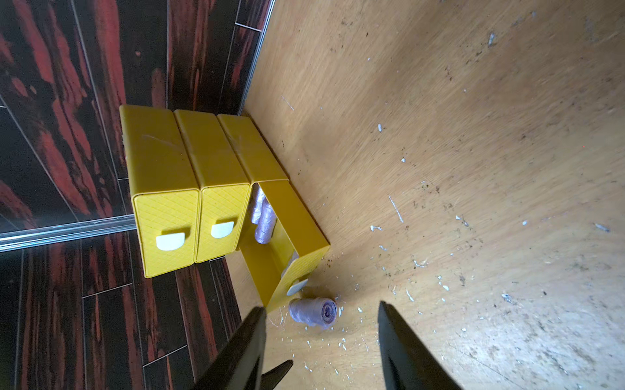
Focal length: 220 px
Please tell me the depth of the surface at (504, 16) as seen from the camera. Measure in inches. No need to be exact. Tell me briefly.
The surface at (504, 16) has a depth from the camera of 6 inches.
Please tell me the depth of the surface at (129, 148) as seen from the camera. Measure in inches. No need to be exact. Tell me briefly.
The surface at (129, 148) has a depth from the camera of 12 inches.
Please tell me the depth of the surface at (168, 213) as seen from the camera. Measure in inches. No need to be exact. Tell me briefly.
The surface at (168, 213) has a depth from the camera of 12 inches.
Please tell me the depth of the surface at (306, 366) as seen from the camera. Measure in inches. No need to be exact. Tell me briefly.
The surface at (306, 366) has a depth from the camera of 17 inches.
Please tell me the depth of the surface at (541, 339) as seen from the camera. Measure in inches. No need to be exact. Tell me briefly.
The surface at (541, 339) has a depth from the camera of 6 inches.
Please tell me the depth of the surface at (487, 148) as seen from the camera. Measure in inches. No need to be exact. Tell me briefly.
The surface at (487, 148) has a depth from the camera of 7 inches.
